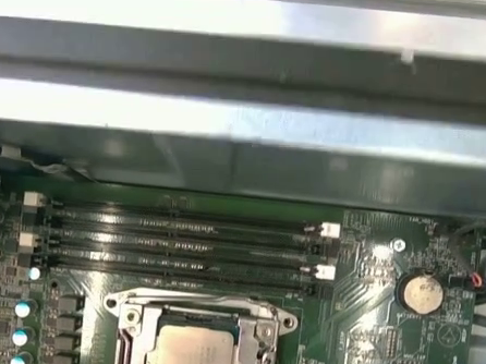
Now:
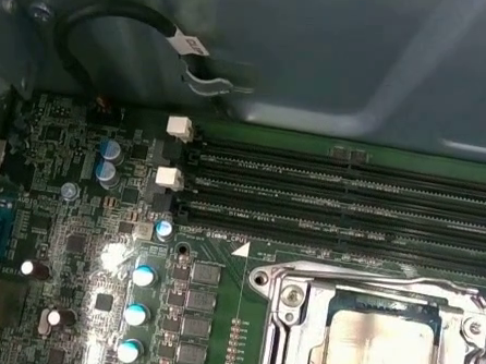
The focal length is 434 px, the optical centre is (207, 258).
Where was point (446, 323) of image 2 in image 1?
[242, 329]
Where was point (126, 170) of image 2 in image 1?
[7, 226]
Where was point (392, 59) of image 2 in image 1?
[158, 162]
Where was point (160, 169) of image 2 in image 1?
[22, 234]
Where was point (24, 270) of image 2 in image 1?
out of view
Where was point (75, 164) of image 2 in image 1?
out of view
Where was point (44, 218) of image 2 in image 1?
out of view
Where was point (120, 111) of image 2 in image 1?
out of view
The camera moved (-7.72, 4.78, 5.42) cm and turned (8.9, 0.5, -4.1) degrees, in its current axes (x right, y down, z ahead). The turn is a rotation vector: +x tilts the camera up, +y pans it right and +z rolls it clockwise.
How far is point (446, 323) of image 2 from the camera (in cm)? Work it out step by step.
In image 1: (242, 329)
Lens distortion: small
Corrected for the turn = (242, 329) rotated by (-8.9, -0.5, 4.1) degrees = (232, 403)
Shift in x = 232 − 446 = -214 px
Pixels from centre = 232 − 207 = 25 px
Depth = (focal length × move right − pixels from centre × move ahead) / shift = (434 × (-7.72) − 25 × 5.42) / (-214) = (-3350.48 − 135.5) / (-214) = -3485.98 / (-214) = 16.3 cm
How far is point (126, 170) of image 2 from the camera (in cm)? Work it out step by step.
In image 1: (7, 226)
Lens distortion: small
Corrected for the turn = (7, 226) rotated by (-8.9, -0.5, 4.1) degrees = (3, 279)
Shift in x = 3 − 126 = -123 px
Pixels from centre = 3 − 207 = -204 px
Depth = (focal length × move right − pixels from centre × move ahead) / shift = (434 × (-7.72) − (-204) × 5.42) / (-123) = (-3350.48 − (-1105.68)) / (-123) = -2244.8 / (-123) = 18.3 cm
